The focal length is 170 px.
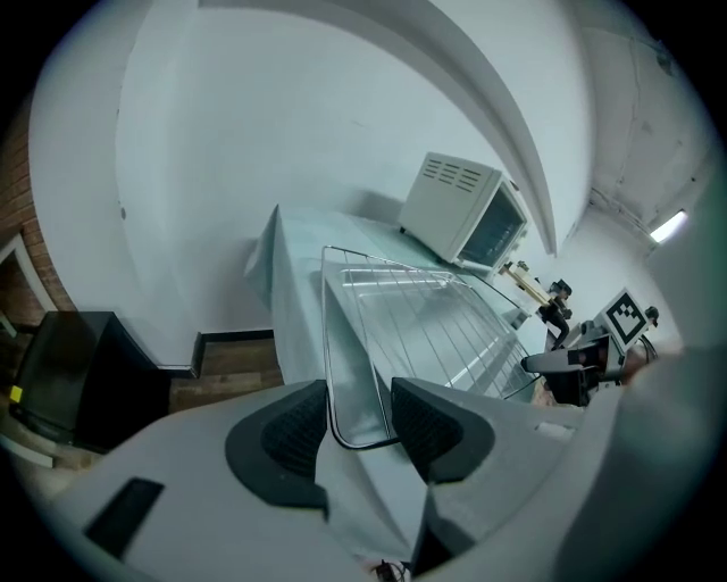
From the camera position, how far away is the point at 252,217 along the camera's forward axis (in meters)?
0.477

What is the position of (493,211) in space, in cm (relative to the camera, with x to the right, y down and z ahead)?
(51.0, -31.4, 54.2)

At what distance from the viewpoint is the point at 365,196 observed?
1.906ft

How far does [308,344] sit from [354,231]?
323 millimetres

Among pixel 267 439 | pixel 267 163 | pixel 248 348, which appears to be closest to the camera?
pixel 267 439

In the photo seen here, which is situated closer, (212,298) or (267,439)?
(267,439)

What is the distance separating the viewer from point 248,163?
36.7 centimetres

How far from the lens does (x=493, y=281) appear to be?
57.1cm

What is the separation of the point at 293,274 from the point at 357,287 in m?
0.083

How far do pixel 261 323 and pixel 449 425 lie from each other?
937 mm

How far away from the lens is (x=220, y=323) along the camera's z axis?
27.01 inches

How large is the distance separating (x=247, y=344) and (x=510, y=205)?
1326 mm

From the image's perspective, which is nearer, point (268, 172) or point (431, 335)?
point (431, 335)

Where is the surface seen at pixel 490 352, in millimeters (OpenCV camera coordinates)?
(194, 93, 220)

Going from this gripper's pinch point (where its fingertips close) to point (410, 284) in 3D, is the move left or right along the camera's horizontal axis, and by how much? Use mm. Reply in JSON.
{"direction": "right", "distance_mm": 71}

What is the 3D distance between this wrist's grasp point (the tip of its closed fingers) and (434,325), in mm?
147

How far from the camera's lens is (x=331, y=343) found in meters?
0.142

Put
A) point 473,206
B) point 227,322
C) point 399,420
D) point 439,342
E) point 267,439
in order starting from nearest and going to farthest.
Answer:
1. point 267,439
2. point 399,420
3. point 439,342
4. point 473,206
5. point 227,322

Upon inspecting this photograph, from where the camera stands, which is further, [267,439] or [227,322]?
[227,322]

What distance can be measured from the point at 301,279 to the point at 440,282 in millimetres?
265

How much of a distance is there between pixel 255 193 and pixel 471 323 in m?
0.650

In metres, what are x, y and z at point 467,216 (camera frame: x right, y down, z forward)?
(0.246, -0.178, 0.350)

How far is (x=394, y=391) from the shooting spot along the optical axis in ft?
0.308

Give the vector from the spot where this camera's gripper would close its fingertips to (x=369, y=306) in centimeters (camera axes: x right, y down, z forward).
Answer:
(0.0, -3.6, 9.8)

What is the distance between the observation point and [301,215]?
0.381 meters

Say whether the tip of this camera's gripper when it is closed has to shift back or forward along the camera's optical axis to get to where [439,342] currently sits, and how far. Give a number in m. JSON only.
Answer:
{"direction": "forward", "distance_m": 0.093}

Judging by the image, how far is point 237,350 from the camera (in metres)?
0.823
